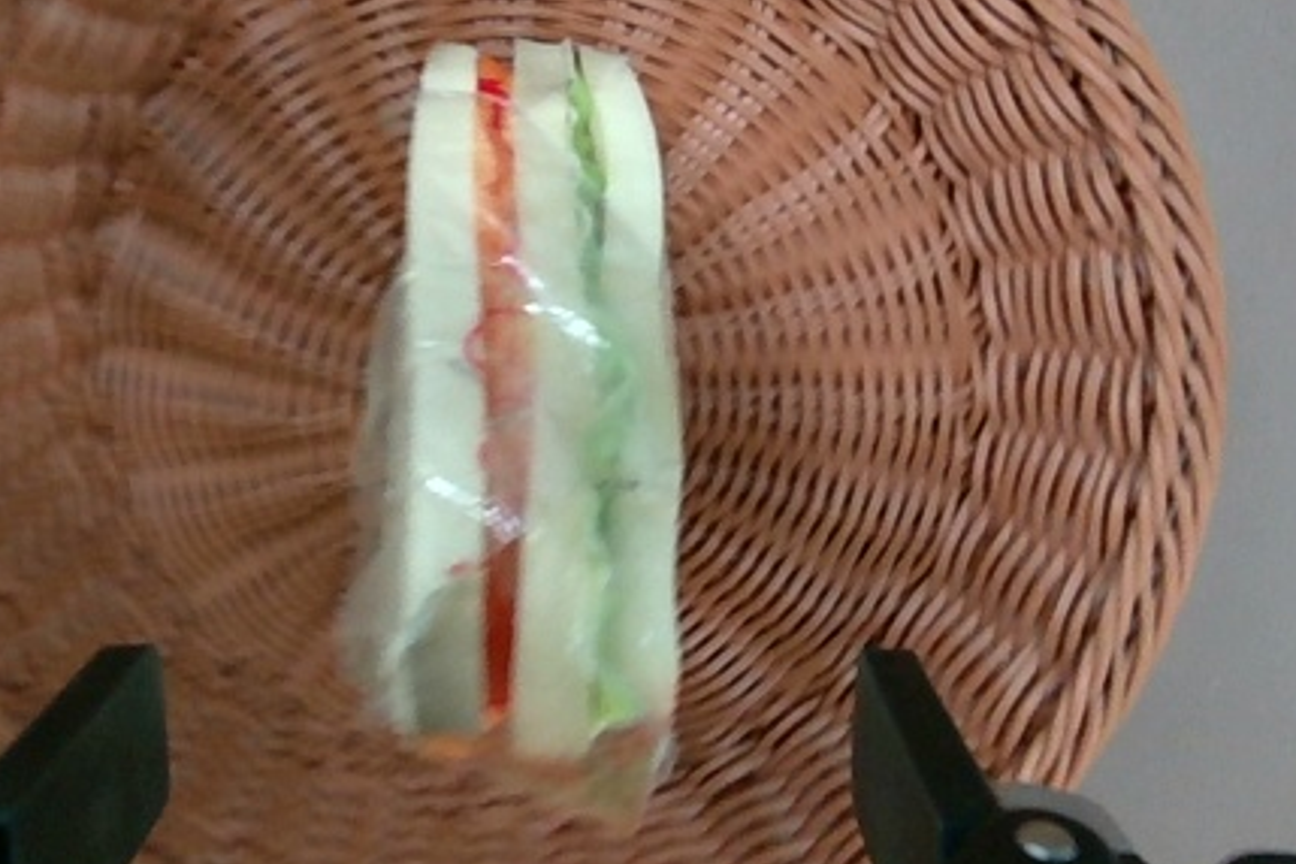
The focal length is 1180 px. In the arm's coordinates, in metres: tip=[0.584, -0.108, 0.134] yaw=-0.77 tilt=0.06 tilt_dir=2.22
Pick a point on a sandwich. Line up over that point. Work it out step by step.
Sandwich: at (524, 427)
Where the gripper would land: (532, 616)
Error right in the image: about -0.002 m
Error up in the image: about 0.025 m
Image right, in the arm's axes = (cos(yaw), sin(yaw)) = (cos(-0.77), sin(-0.77)) = (0.718, -0.696)
Image up, in the arm's axes = (-sin(yaw), cos(yaw)) = (0.696, 0.718)
Move = error right * image right + error up * image up = -0.002 * (0.718, -0.696) + 0.025 * (0.696, 0.718) = (0.016, 0.019) m
New position = tip + move = (0.584, -0.108) + (0.016, 0.019) = (0.600, -0.089) m
Distance to move = sqrt(0.016^2 + 0.019^2) = 0.025 m
Lined up before the move (within 0.02 m)? 0.025 >= 0.02, so no
